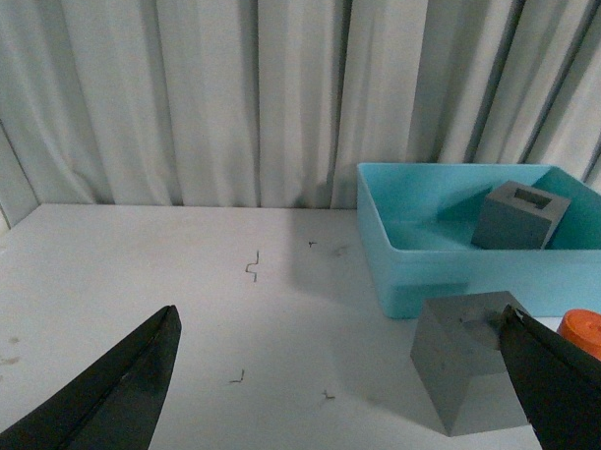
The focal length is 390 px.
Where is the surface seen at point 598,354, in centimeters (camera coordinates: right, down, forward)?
(24.9, 10.8, 32.8)

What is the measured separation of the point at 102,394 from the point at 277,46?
512 mm

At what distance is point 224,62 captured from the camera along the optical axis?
1.740 ft

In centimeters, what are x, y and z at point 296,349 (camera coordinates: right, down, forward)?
(-0.4, 13.3, 41.9)

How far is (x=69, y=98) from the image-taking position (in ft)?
1.872

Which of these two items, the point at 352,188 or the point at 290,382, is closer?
the point at 290,382

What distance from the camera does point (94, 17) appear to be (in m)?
0.493

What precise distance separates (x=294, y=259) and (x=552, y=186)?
1.374 ft

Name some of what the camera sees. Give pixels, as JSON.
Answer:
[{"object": "round-recess cube", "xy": [468, 373]}]

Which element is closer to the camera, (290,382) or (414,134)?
(290,382)

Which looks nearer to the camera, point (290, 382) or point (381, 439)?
point (381, 439)

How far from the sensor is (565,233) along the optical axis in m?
0.579

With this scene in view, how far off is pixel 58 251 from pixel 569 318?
628 mm

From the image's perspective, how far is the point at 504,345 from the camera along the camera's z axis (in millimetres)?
98

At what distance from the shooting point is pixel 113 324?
1.459 feet

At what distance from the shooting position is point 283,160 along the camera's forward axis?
61.3 cm

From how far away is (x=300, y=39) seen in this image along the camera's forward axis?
1.684 feet

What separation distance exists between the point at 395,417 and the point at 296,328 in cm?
14.1
